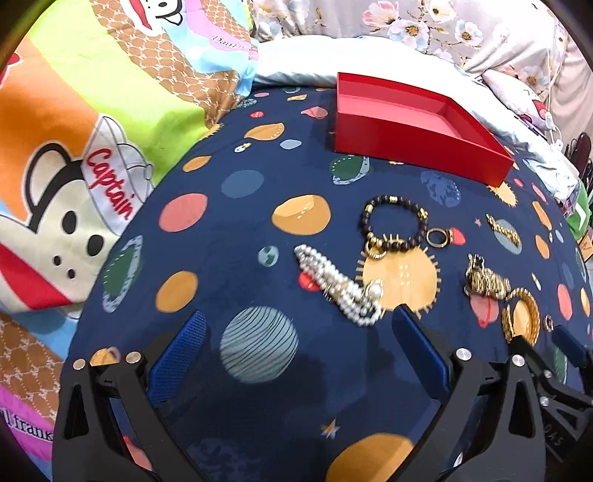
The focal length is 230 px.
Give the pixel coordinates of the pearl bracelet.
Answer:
(339, 287)

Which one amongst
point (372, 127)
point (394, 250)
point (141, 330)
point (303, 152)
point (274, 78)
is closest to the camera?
point (141, 330)

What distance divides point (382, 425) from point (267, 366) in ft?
0.26

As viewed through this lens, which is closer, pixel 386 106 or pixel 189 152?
pixel 189 152

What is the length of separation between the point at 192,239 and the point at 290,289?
8.9cm

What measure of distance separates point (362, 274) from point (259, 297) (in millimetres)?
72

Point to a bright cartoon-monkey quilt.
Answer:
(74, 148)

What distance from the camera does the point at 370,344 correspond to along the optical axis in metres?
0.12

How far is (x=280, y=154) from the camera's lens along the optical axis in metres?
0.24

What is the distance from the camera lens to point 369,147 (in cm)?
22.4

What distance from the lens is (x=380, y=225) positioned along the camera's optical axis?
0.584 feet

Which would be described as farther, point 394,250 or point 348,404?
point 394,250

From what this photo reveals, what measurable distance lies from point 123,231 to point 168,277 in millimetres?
94

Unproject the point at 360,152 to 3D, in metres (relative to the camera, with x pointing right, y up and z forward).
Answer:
(0.071, 0.097, 0.231)

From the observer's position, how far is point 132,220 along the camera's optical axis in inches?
7.47

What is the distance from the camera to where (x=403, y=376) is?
0.361 ft

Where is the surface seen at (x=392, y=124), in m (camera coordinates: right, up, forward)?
(0.096, 0.117, 0.194)

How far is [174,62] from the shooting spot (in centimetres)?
25.2

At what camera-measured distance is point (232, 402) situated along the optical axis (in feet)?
0.34
